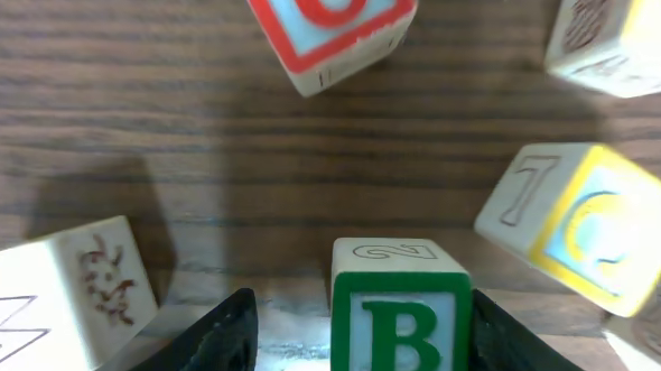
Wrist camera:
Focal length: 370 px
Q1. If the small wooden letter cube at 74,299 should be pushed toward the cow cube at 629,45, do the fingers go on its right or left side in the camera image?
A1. left

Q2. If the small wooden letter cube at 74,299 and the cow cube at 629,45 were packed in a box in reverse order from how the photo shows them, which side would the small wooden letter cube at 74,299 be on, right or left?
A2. right

